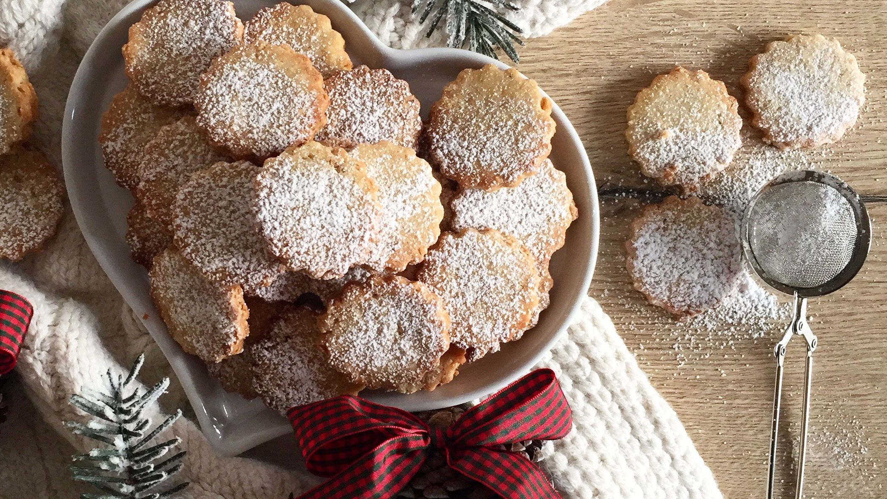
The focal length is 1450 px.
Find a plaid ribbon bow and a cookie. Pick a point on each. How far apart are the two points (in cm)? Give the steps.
Plaid ribbon bow: pixel (402, 449), depth ≈ 55.9 cm
Cookie: pixel (317, 209), depth ≈ 54.9 cm
Gap in the image plane ≈ 9.7 cm
Depth gap = 55.9 - 54.9 = 1.0 cm
Total distance = √(gap in the image plane² + depth gap²) = √(9.7² + 1.0²) = 9.8 cm
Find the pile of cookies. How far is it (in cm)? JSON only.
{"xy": [326, 204], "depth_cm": 55.0}
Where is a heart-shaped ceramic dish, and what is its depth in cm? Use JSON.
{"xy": [361, 47], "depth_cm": 58.6}
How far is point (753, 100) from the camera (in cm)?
62.4
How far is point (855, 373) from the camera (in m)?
0.638
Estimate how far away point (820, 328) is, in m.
0.639
